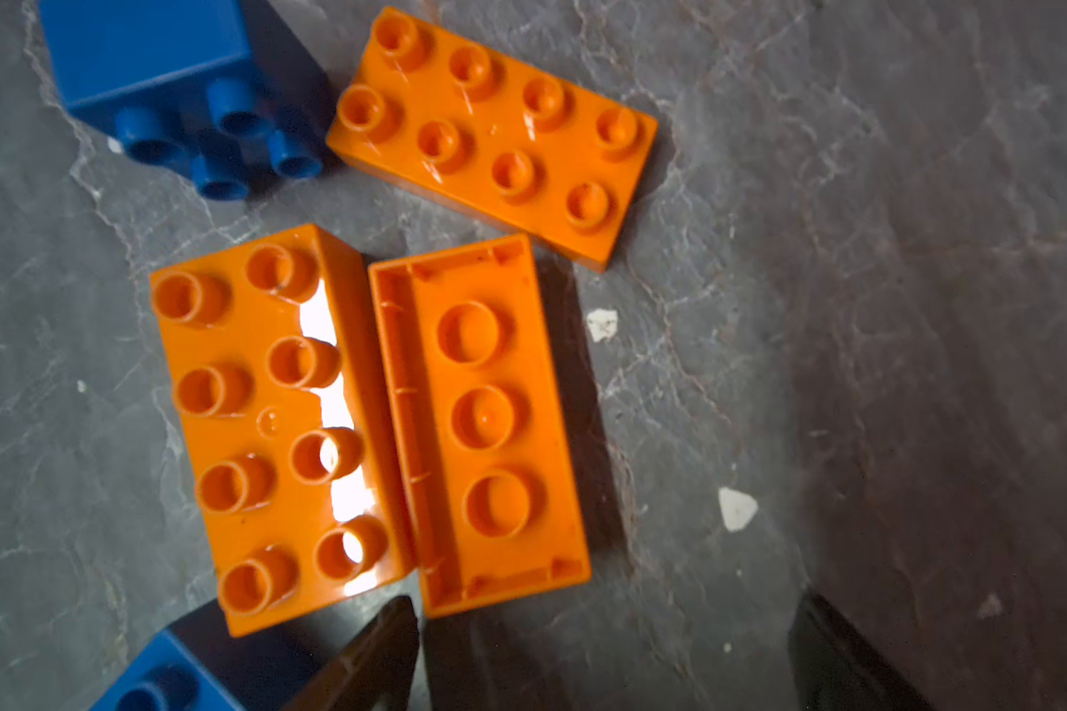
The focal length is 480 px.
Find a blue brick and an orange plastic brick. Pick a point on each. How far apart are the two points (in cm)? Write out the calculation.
Blue brick: pixel (185, 69), depth ≈ 7.9 cm
Orange plastic brick: pixel (455, 122), depth ≈ 10.1 cm
Gap across the image ≈ 3.9 cm
Depth gap = 10.1 - 7.9 = 2.2 cm
Total distance = √(gap across the image² + depth gap²) = √(3.9² + 2.2²) = 4.5 cm
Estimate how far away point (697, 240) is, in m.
0.110
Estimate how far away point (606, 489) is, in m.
0.106
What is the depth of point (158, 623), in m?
0.101
